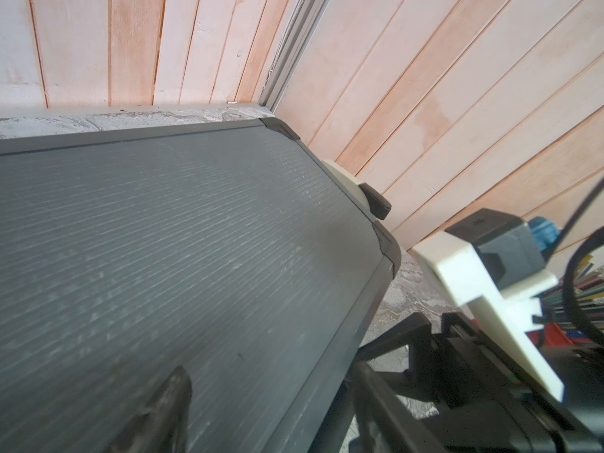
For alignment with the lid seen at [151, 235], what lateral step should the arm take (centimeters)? 6.4 cm left.
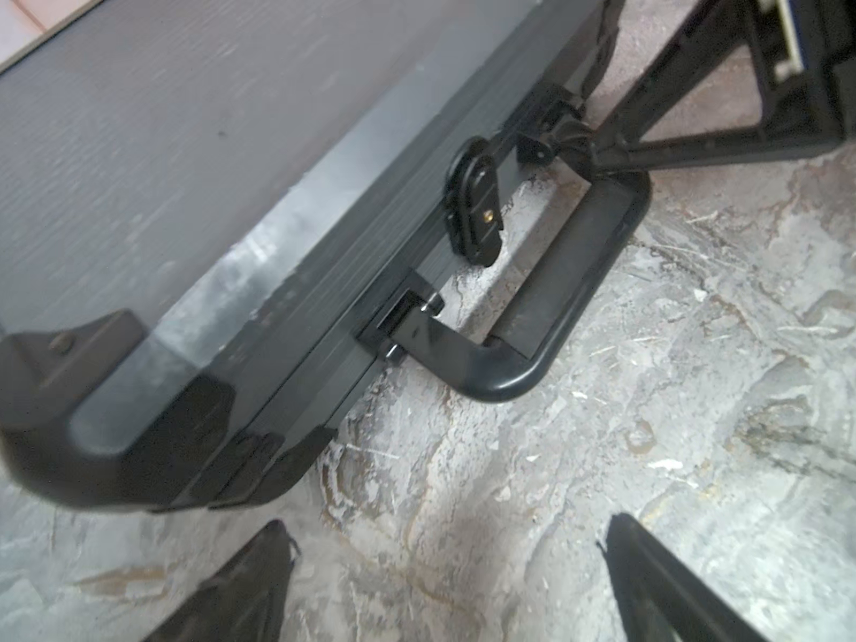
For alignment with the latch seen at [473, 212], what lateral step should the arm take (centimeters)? 1.0 cm right.
